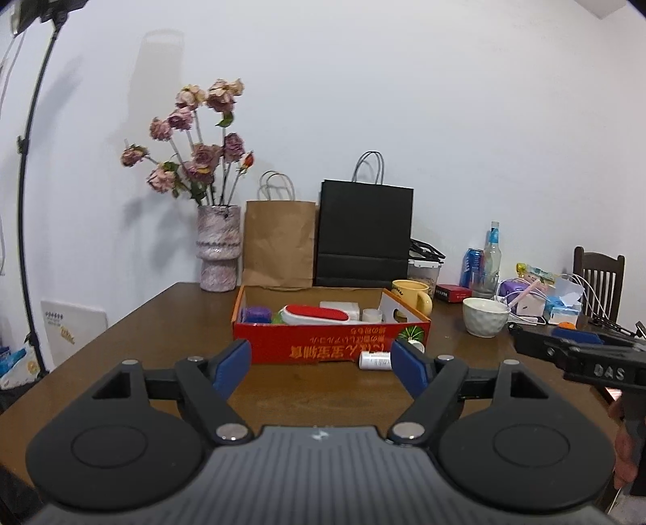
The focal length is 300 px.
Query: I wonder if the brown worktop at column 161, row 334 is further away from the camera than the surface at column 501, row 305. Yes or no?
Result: No.
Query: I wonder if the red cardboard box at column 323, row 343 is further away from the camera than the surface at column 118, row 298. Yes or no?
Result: No.
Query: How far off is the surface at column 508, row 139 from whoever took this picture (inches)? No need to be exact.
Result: 34
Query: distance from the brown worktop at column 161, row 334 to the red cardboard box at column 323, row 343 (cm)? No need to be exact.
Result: 31
